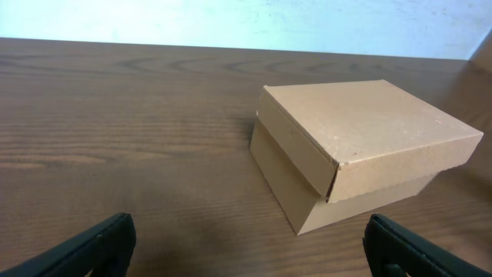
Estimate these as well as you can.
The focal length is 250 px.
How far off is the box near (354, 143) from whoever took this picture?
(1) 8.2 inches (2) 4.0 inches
(1)

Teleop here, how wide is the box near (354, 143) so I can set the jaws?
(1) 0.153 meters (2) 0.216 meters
(2)

